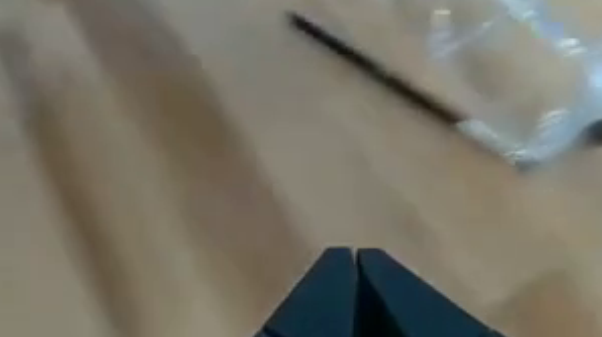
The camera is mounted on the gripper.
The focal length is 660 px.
Camera-to-point 3,277 range, in mm? A rough figure will do.
269 millimeters, roughly.
Camera-to-point 512,140 range, in mm? A rough figure will do.
285 millimeters, roughly.
Camera-to-point 312,333 range, in mm? A rough figure will do.
73 millimeters, roughly.
Camera-to-point 348,67 range, in mm? A rough figure will do.
311 millimeters, roughly.
Camera-to-point 263,45 range, in mm? A rough figure will do.
321 millimeters, roughly.
Camera-to-point 437,172 range, in mm? A rough figure will do.
281 millimeters, roughly.
Camera-to-point 504,277 range, in mm? A rough figure will do.
It's 256 millimeters away.
Estimate how far point 312,333 lies from point 3,277 in the physical scene. Use mm. A rough figure will do.
I'd say 234 millimeters.
